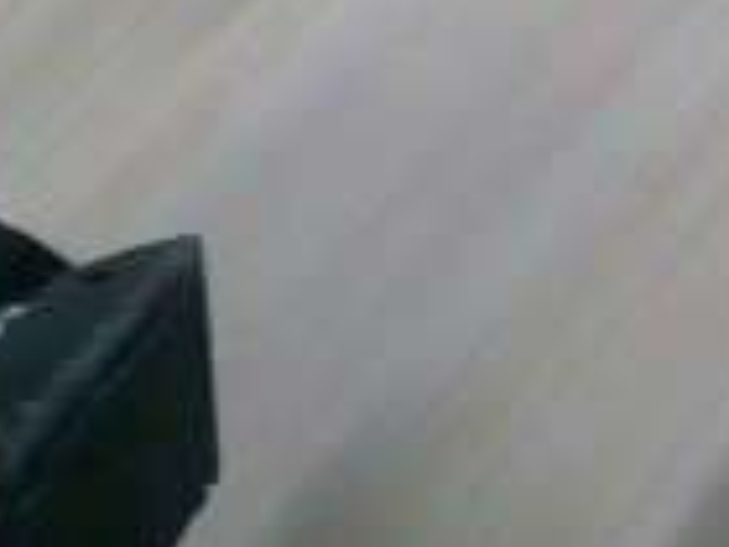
* **pixel x=273, y=210 depth beyond pixel x=96, y=507:** 6 cm.
* **distance camera to pixel x=538, y=143:** 14 cm.
* **pixel x=7, y=184 ↔ pixel x=726, y=518 distance:** 9 cm.
* **pixel x=7, y=184 z distance from camera:** 14 cm.
* **depth to pixel x=570, y=195:** 14 cm.
* **camera depth of pixel x=726, y=518:** 12 cm.
* **pixel x=580, y=497 → pixel x=273, y=210 length:** 5 cm.
* **pixel x=580, y=497 camera depth:** 12 cm.
